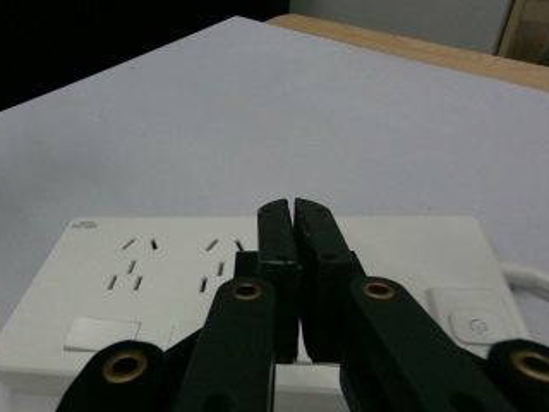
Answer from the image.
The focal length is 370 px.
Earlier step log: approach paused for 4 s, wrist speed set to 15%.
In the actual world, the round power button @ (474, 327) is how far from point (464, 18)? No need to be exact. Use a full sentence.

Taking depth into account, the round power button @ (474, 327) and point (464, 18) are 53 inches apart.

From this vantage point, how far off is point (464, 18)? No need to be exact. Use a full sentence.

The camera is separated from point (464, 18) by 47 inches.

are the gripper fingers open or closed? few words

closed, or nearly so

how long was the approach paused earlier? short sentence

The approach was paused for 4 s.

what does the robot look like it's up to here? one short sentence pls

It seems to be positioning its gripper over a white power strip, perhaps to press a switch.

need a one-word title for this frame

Electricity

